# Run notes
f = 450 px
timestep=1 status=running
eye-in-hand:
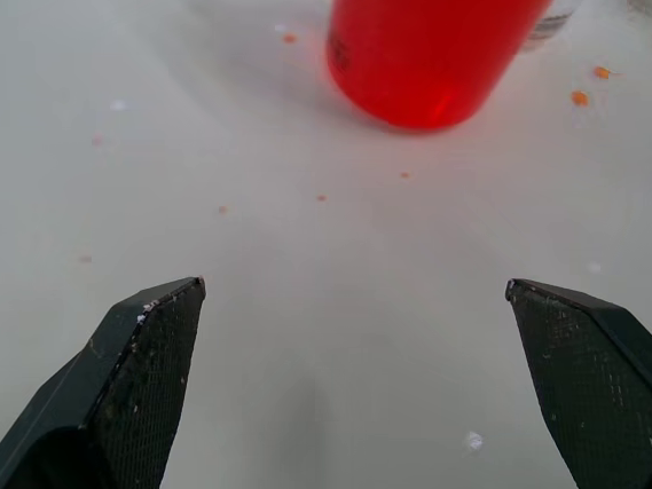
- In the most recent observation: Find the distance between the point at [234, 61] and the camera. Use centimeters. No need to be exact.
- around 21 cm
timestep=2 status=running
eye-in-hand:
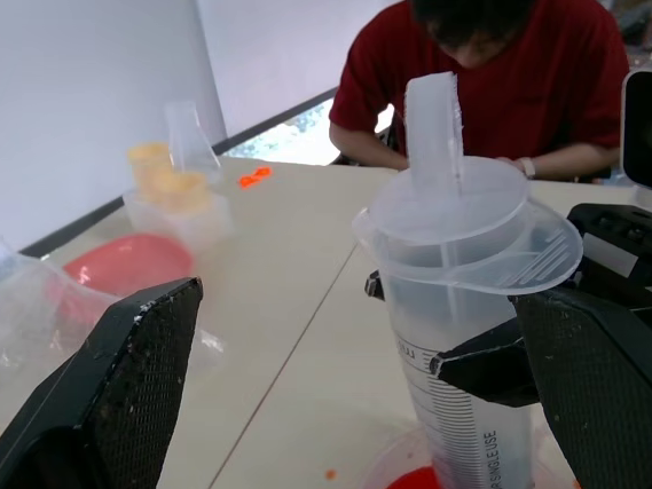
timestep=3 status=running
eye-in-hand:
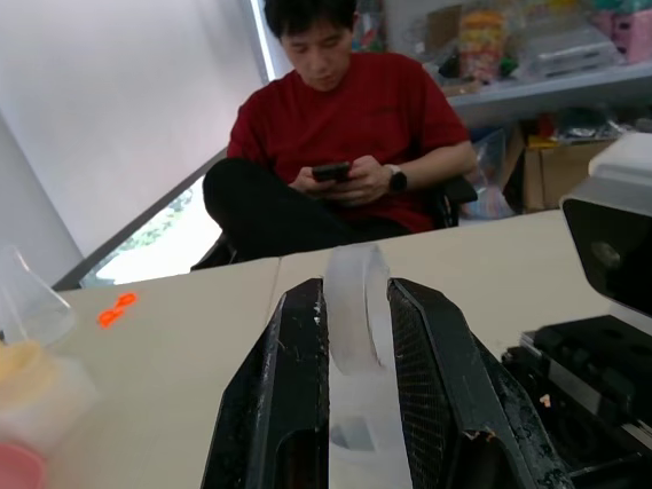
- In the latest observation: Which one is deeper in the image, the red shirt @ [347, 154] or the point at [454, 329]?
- the red shirt @ [347, 154]
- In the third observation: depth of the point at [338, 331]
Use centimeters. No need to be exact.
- around 10 cm
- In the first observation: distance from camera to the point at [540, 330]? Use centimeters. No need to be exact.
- around 9 cm
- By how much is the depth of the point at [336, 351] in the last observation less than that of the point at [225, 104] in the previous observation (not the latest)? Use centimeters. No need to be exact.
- 94 cm
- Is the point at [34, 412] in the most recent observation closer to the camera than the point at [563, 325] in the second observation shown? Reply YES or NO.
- NO
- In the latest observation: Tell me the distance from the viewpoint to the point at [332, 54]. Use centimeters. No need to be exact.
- around 92 cm
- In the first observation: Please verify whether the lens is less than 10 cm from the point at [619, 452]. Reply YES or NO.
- YES
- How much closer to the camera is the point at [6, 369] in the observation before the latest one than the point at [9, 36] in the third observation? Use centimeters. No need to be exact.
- 47 cm
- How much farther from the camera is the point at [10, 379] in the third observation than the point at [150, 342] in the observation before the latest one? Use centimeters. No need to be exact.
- 31 cm
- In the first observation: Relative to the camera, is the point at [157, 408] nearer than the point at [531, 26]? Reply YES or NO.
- YES
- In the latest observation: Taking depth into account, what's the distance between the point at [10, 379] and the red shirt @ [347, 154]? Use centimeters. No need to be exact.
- around 73 cm
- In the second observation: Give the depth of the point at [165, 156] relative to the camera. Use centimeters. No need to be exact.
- around 56 cm
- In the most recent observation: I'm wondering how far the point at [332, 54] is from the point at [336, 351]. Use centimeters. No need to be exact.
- around 91 cm
